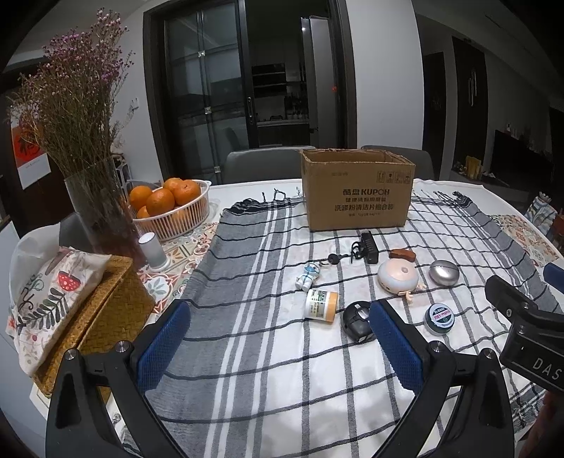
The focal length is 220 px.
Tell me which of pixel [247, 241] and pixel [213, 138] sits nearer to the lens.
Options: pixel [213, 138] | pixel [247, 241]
pixel [247, 241]

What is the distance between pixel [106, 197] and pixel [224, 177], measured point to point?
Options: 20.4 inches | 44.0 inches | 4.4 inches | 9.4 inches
20.4 inches

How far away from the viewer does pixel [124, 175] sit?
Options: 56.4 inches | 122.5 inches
56.4 inches

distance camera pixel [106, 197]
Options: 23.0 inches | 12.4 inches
12.4 inches

